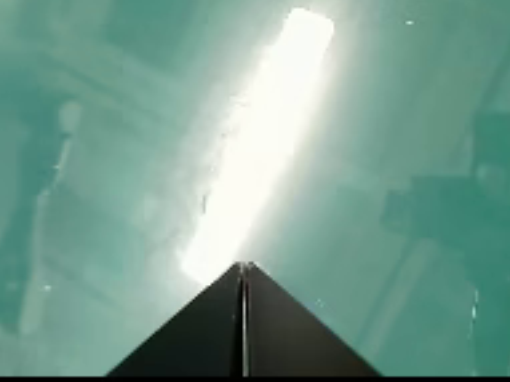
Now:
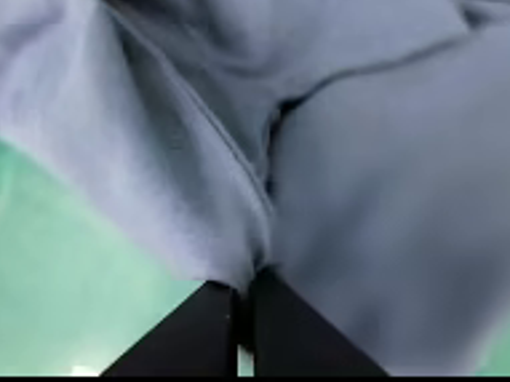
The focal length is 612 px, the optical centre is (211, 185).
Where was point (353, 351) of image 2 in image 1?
on the gripper
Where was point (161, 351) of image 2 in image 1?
on the gripper
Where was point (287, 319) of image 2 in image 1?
on the gripper
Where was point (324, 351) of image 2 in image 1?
on the gripper
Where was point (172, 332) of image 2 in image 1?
on the gripper
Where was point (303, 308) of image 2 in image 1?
on the gripper
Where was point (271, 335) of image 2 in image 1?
on the gripper
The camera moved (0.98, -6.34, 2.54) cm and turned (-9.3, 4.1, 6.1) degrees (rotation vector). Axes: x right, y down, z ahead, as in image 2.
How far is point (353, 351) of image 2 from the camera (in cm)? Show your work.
Same point in image 1: it moves with the camera, so can't triangulate
Depth ≈ 11.5 cm
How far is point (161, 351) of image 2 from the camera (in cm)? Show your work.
Same point in image 1: it moves with the camera, so can't triangulate
Depth ≈ 11.3 cm
